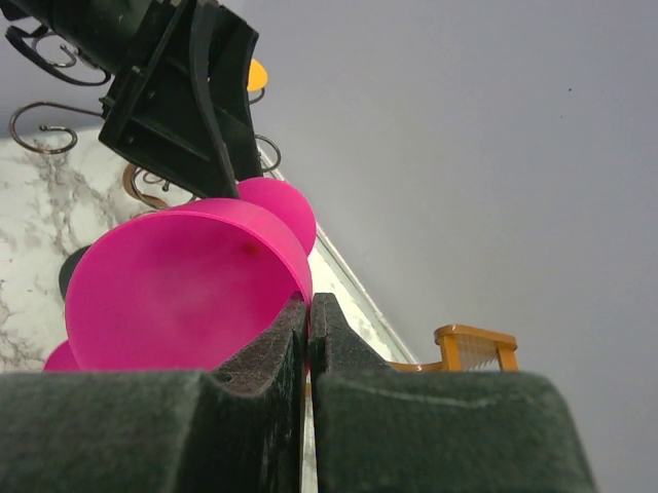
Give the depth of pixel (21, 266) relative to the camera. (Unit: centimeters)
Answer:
57.5
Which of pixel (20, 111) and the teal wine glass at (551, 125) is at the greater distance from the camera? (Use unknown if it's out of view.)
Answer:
unknown
